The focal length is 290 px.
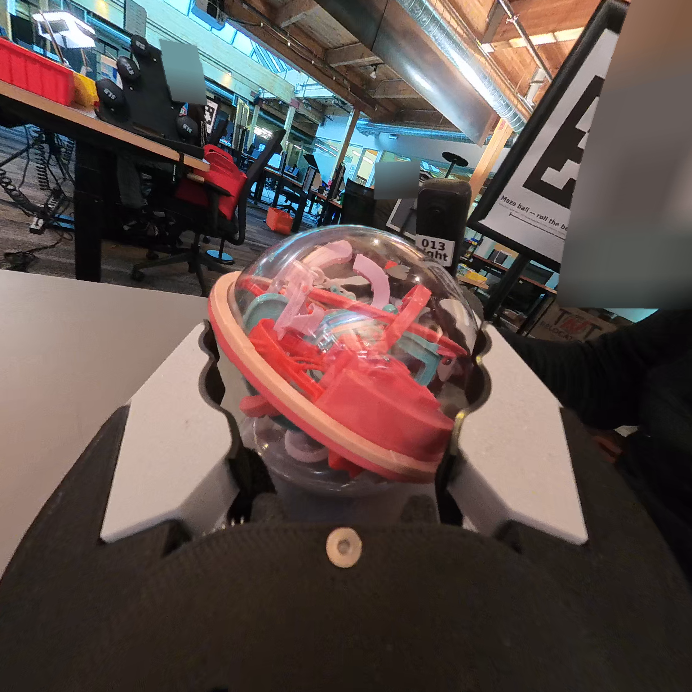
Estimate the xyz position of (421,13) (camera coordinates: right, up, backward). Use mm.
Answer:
(768, 3364, -2940)

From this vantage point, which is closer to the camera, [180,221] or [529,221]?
[529,221]

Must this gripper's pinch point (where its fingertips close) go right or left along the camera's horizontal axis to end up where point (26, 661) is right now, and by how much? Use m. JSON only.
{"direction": "left", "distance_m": 0.045}

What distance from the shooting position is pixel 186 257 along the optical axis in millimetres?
1818

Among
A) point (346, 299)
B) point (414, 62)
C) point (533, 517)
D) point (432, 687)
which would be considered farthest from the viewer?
point (414, 62)

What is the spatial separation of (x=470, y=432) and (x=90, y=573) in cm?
8.1

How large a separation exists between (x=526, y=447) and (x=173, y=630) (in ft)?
0.25

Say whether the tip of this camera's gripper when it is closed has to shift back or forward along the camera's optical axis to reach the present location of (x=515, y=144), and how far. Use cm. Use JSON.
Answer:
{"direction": "forward", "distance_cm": 31.6}

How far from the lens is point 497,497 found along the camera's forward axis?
0.06m

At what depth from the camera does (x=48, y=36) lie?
1.94m

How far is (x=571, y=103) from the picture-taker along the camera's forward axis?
431 millimetres

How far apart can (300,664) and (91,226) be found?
5.184 feet

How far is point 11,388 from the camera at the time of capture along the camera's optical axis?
183 mm

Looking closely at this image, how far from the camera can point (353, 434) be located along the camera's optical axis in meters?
0.09

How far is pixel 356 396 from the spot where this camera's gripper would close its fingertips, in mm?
65

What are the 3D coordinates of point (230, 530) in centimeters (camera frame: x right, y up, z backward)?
(-2.1, -3.3, -5.2)

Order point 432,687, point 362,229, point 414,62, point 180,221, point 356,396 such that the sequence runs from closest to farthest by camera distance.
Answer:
point 432,687
point 356,396
point 362,229
point 180,221
point 414,62

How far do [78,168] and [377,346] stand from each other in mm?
1497

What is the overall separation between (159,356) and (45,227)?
7.869 ft

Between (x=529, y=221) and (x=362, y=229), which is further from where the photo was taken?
(x=529, y=221)

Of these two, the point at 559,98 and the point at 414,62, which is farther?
the point at 414,62

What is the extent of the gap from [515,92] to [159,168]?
4.59 m

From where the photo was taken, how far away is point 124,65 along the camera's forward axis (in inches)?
39.65

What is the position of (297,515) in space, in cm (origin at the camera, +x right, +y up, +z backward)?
(-3.1, -10.8, -18.5)

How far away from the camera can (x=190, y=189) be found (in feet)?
4.93

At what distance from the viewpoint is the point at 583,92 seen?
0.42m

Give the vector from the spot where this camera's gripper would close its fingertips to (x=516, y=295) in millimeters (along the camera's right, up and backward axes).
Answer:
(2162, 632, -3535)
